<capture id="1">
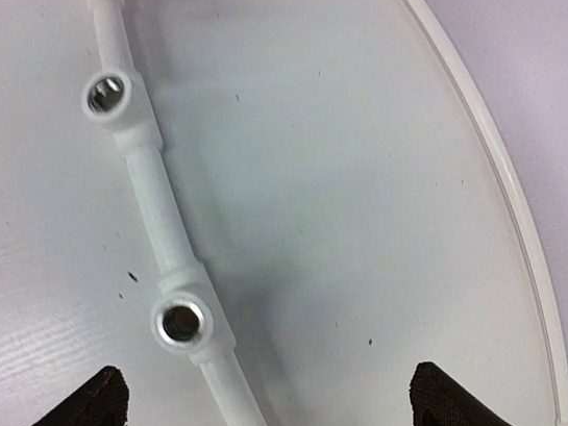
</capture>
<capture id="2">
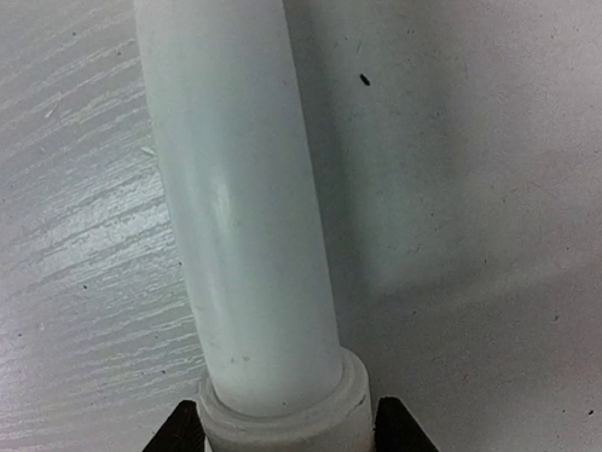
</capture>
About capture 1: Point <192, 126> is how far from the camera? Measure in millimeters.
Relative to the camera, point <192, 126> sits at a depth of 277 mm.
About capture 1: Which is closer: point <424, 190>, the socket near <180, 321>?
Of point <424, 190> and the socket near <180, 321>, the one in front from the camera's view is the socket near <180, 321>.
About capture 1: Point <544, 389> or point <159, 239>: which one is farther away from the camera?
Out of point <544, 389> and point <159, 239>, the one further from the camera is point <544, 389>.
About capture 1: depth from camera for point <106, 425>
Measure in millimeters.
Point <106, 425> has a depth from the camera of 80 mm.
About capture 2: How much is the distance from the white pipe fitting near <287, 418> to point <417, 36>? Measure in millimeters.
The distance from the white pipe fitting near <287, 418> to point <417, 36> is 81 mm.
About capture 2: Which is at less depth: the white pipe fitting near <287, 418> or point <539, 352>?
The nearer to the camera, of the white pipe fitting near <287, 418> and point <539, 352>, is the white pipe fitting near <287, 418>.
